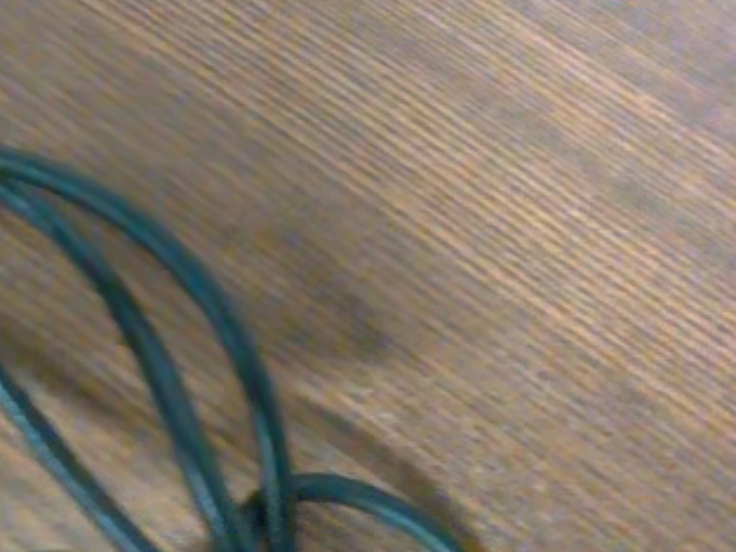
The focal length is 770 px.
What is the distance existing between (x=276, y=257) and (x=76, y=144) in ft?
0.168

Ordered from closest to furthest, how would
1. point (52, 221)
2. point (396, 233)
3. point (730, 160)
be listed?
1. point (52, 221)
2. point (396, 233)
3. point (730, 160)

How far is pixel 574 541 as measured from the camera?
17.3 centimetres

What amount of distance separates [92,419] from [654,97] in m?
0.154

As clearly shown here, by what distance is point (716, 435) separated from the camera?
188mm

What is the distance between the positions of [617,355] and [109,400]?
0.374 ft

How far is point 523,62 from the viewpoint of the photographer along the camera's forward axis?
19.7 centimetres

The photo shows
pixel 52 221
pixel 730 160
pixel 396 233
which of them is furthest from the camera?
pixel 730 160

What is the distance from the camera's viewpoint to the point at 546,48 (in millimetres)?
199

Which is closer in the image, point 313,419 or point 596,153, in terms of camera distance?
point 313,419

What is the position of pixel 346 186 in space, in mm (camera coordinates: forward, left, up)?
(177, 6, 20)

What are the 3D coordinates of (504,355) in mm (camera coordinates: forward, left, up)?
(178, -29, -18)

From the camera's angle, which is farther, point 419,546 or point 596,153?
point 596,153

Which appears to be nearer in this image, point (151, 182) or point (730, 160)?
point (151, 182)

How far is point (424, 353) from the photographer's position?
173 millimetres

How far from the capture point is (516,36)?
0.198 m

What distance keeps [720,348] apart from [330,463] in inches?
3.77

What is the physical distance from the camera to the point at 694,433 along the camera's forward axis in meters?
0.187

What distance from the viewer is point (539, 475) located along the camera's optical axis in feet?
0.572

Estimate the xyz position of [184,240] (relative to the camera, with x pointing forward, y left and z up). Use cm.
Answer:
(16.4, 4.0, 0.8)

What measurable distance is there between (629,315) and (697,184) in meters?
0.038

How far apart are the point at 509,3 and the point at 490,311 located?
0.253 feet

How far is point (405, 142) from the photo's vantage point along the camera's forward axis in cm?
18.4
